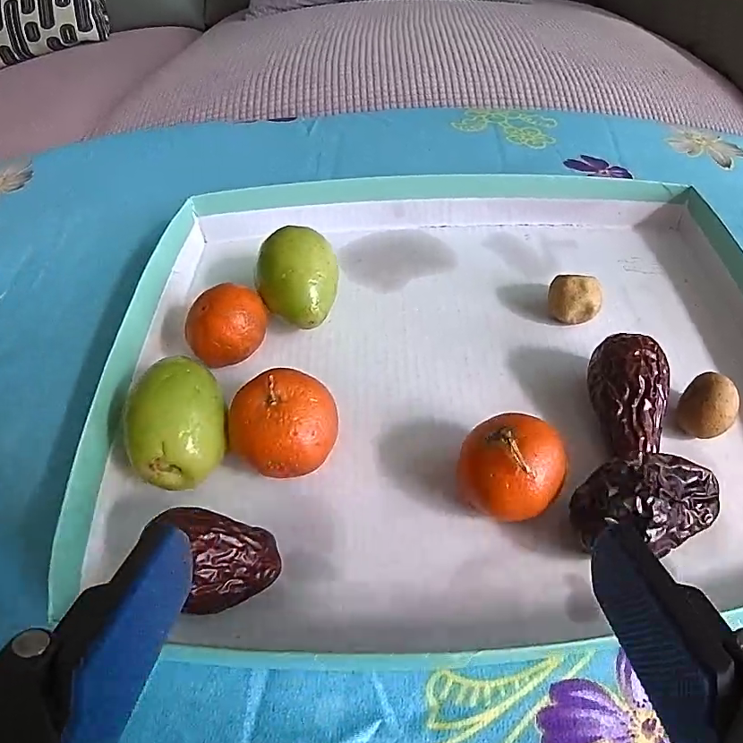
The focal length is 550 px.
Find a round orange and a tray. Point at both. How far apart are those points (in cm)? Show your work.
Round orange: at (283, 425), depth ≈ 17.8 cm
Tray: at (437, 336), depth ≈ 24.0 cm
Offset across the image ≈ 6.6 cm
Depth offset = 24.0 − 17.8 = 6.2 cm
Distance = √(offset across the image² + depth offset²) = √(6.6² + 6.2²) = 9.1 cm
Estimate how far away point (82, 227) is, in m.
0.317
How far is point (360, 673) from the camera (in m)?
0.156
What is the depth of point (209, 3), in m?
0.799
